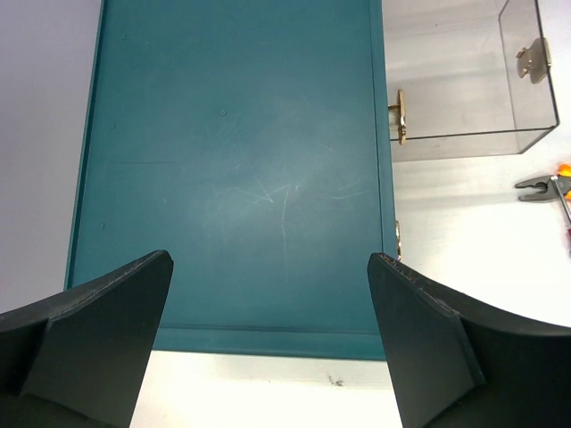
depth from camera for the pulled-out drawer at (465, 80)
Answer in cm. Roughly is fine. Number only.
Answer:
45
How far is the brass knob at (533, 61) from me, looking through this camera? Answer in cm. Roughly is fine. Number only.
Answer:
32
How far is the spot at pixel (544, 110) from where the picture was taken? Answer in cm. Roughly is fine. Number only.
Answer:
30
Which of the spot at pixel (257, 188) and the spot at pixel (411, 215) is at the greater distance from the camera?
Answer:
spot at pixel (411, 215)
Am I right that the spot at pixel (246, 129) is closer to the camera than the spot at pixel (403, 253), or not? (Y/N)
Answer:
Y.
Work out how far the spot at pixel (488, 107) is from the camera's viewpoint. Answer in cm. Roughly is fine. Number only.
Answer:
43
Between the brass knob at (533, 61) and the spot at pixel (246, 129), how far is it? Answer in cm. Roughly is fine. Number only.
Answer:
28
